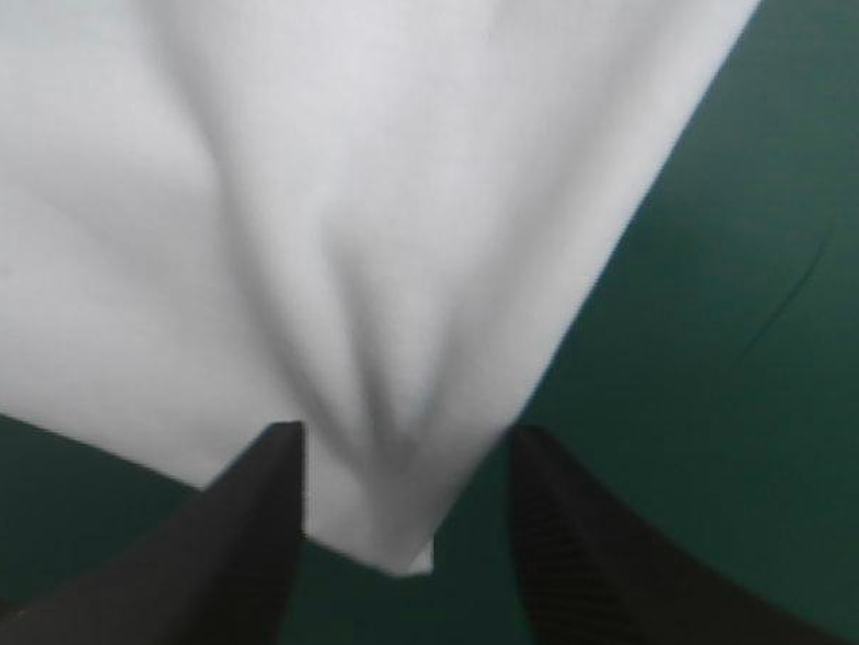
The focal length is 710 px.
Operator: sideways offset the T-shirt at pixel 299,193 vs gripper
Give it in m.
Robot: I'd say 0.022 m to the left.
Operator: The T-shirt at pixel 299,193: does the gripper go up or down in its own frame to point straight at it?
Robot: The gripper should go up.
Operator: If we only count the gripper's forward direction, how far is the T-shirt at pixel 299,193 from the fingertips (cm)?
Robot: 4.2 cm from the fingertips.
